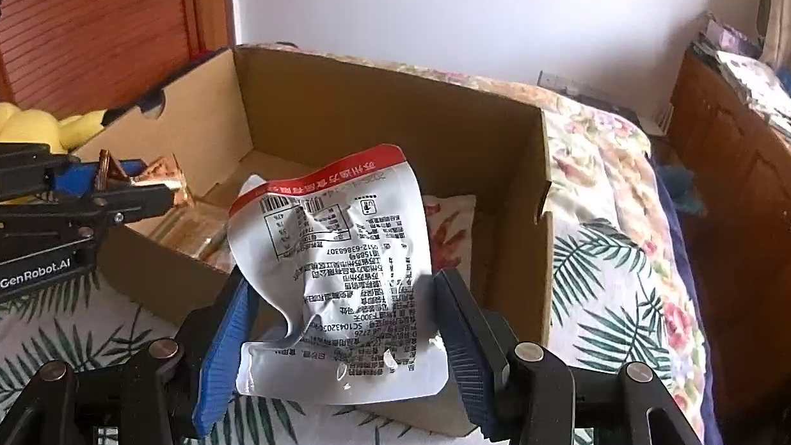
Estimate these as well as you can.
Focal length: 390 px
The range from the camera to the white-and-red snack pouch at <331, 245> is 11 centimeters.
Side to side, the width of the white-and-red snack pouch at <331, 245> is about 5 centimeters.
